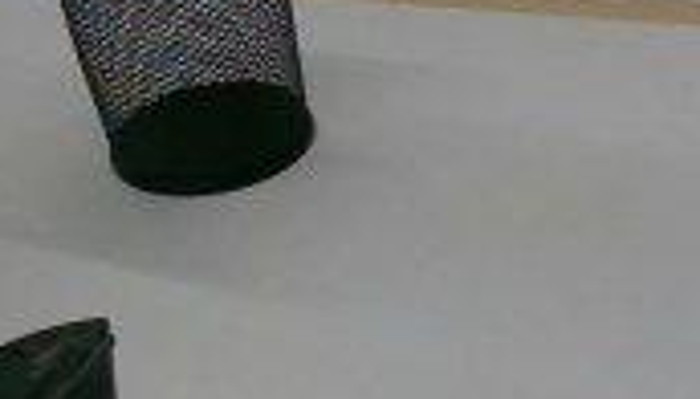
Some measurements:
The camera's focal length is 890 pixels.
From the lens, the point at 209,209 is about 33 cm away.
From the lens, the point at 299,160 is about 35 cm away.
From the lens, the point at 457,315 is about 26 cm away.
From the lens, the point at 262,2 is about 32 cm away.
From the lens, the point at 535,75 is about 39 cm away.
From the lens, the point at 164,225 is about 32 cm away.
